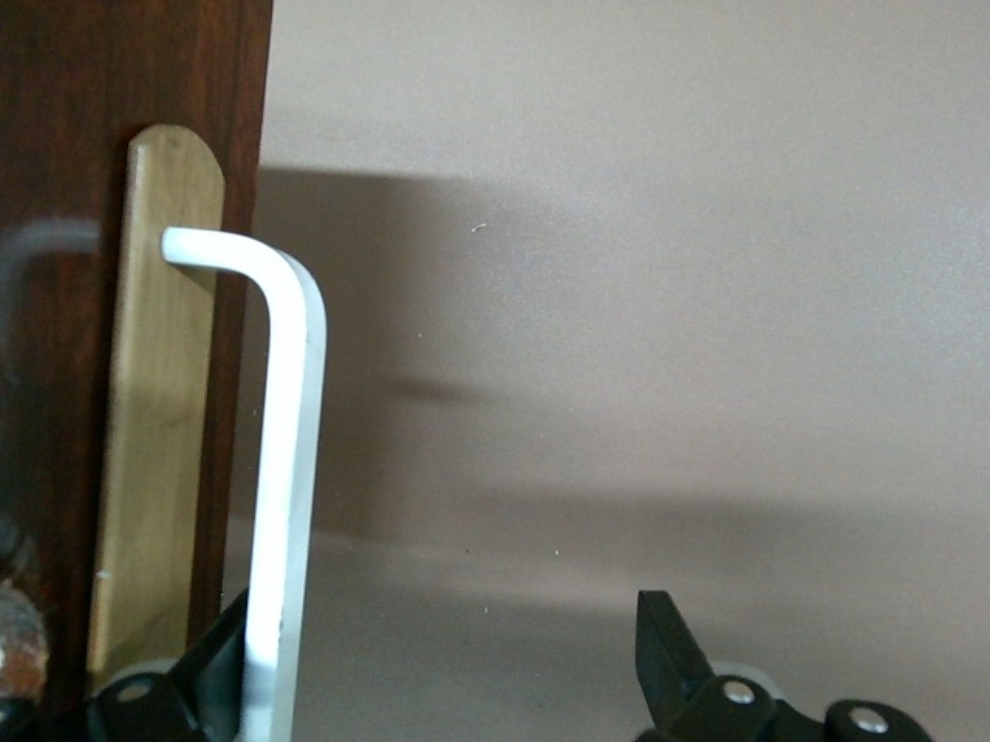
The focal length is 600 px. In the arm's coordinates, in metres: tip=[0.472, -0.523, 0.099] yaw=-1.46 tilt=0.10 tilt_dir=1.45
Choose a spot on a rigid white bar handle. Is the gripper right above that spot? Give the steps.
Rigid white bar handle: at (297, 316)
Going straight down, the gripper lands at: (500, 497)
Offset right in the image ~ -0.021 m
Offset up in the image ~ 0.077 m
Image right, in the arm's axes = (cos(yaw), sin(yaw)) = (cos(-1.46), sin(-1.46)) = (0.111, -0.994)
Image up, in the arm's axes = (-sin(yaw), cos(yaw)) = (0.994, 0.111)
Move = offset right * image right + offset up * image up = -0.021 * (0.111, -0.994) + 0.077 * (0.994, 0.111) = (0.074, 0.029) m
New position = tip + move = (0.472, -0.523) + (0.074, 0.029) = (0.546, -0.494) m
Length of the move = sqrt(0.074**2 + 0.029**2) = 0.079 m
Lined up (within 0.02 m)? 0.079 >= 0.02, so no
